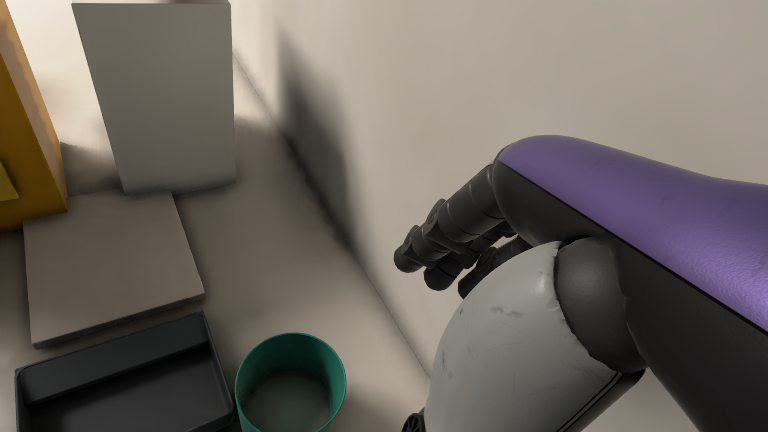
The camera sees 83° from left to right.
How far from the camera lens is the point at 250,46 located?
0.880m

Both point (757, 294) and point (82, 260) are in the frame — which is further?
point (82, 260)

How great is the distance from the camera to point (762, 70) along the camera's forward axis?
21.1 centimetres

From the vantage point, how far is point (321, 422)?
49.5cm

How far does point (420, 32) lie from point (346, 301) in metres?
0.363

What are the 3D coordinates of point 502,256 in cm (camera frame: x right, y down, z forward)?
(8.7, 3.0, 31.9)

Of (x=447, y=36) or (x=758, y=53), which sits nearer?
(x=758, y=53)

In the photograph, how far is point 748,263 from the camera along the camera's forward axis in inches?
3.29

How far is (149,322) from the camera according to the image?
531mm

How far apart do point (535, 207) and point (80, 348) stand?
1.649ft

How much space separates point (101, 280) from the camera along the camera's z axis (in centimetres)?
53.8

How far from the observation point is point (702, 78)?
0.233m

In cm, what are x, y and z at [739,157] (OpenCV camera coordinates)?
(18.4, -3.0, 22.7)

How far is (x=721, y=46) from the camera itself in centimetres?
22.2

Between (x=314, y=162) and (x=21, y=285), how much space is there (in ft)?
1.370

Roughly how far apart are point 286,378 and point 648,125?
17.78 inches

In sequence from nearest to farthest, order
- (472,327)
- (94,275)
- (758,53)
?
(472,327) < (758,53) < (94,275)

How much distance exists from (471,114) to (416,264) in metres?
0.149

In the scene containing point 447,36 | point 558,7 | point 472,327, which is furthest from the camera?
point 447,36

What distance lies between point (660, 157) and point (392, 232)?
34.0 centimetres

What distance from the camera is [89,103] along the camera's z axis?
2.544 ft

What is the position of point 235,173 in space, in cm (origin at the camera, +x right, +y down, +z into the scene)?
(-24.0, -6.9, 70.5)

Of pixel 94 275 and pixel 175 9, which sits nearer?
pixel 175 9
